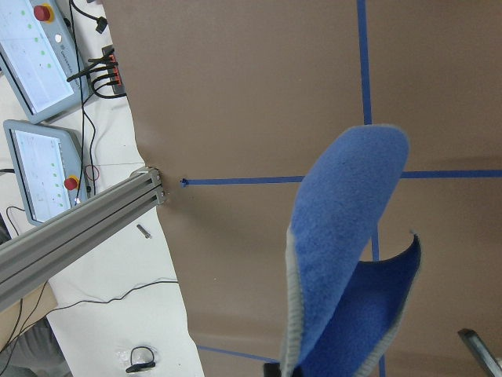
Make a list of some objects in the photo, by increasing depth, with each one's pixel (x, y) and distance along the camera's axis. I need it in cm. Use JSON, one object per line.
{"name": "metal bar", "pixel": [27, 261], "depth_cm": 44.1}
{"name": "black cable", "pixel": [102, 23], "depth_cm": 64.1}
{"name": "black cable", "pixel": [107, 58], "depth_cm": 68.3}
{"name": "black power strip", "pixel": [118, 89], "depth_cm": 72.8}

